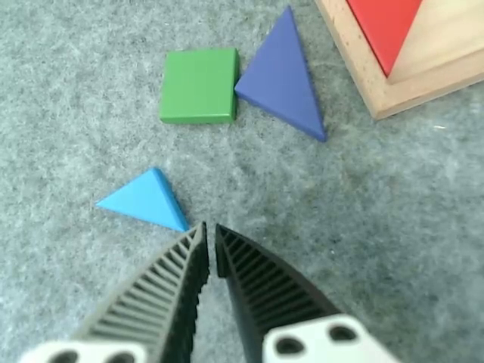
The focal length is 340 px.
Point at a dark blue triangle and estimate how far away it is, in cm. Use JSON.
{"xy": [283, 76], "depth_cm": 16.4}
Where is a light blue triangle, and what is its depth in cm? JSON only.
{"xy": [144, 200], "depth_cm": 16.6}
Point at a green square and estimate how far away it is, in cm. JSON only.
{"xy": [198, 85], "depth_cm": 17.2}
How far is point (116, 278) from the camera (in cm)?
16.8
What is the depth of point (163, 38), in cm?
19.3
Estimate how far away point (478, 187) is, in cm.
14.6
